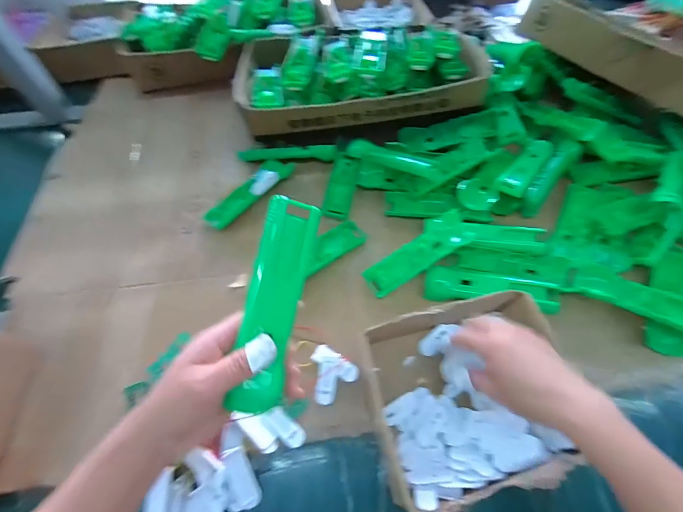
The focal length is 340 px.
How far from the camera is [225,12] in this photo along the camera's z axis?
2.151ft

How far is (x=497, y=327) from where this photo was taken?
0.306 meters

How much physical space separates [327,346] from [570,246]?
1.222 feet

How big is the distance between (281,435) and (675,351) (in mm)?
480

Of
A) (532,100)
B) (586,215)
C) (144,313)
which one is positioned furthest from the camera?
(532,100)

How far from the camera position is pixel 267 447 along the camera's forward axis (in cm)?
36.4

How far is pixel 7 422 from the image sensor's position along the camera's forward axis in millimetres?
351

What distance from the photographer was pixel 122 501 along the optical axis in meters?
0.213

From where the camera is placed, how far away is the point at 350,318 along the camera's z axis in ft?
1.436

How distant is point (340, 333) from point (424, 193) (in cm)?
24.6

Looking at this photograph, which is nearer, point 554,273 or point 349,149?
point 554,273

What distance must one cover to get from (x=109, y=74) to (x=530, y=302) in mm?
886

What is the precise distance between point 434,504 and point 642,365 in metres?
0.317

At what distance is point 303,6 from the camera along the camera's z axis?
2.324 feet

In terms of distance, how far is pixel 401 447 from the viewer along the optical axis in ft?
1.194

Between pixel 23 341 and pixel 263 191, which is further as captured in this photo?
pixel 263 191

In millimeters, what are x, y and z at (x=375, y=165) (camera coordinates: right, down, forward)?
(58, -152, 563)

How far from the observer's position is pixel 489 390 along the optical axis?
28.7 centimetres

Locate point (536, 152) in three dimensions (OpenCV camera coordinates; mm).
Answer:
(323, -171, 553)

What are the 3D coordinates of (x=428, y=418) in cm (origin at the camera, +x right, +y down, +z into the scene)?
(9.8, 18.3, 37.6)

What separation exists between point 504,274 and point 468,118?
27.9cm

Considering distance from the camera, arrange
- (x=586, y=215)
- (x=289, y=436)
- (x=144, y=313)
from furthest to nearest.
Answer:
1. (x=586, y=215)
2. (x=144, y=313)
3. (x=289, y=436)

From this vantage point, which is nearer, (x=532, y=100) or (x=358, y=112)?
(x=358, y=112)
